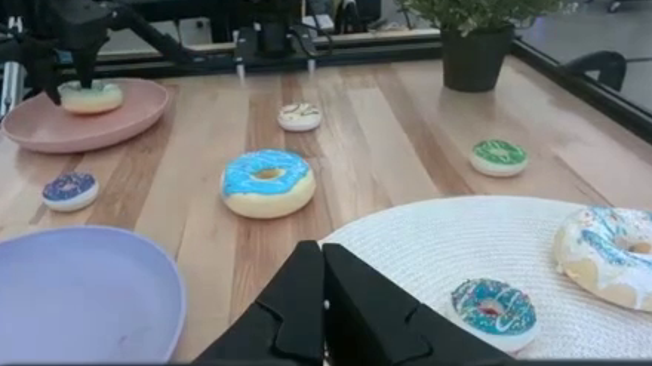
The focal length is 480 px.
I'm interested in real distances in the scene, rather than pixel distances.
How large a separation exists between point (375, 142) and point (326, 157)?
0.060 m

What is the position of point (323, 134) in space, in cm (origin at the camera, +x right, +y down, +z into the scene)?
(-0.4, -5.4, 54.3)

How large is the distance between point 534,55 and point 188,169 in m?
0.519

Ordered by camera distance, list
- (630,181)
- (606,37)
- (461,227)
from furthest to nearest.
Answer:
(606,37), (630,181), (461,227)

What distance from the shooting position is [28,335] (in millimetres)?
287

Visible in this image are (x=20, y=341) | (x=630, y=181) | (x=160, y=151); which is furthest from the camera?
(x=160, y=151)

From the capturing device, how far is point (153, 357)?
10.58 inches

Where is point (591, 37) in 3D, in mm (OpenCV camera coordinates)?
(1839, -1013, 3562)

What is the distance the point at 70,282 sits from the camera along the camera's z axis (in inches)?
12.94

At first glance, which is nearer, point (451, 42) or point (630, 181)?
point (630, 181)

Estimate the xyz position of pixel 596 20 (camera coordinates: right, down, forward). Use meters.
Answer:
(2.065, -1.255, 3.934)

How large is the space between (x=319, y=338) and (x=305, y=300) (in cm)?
1.2

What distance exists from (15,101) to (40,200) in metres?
0.272

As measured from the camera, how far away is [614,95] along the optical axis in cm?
57.3

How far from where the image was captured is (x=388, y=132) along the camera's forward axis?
1.779 ft

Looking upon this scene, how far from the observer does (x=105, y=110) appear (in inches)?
22.97

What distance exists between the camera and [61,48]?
1.669 feet

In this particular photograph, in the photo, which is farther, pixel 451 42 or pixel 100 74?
pixel 100 74

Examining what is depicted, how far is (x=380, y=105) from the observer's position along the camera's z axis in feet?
1.987

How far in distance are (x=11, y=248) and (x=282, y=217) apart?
211mm

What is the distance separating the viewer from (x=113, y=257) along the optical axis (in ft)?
1.131

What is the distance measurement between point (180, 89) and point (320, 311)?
0.662 meters
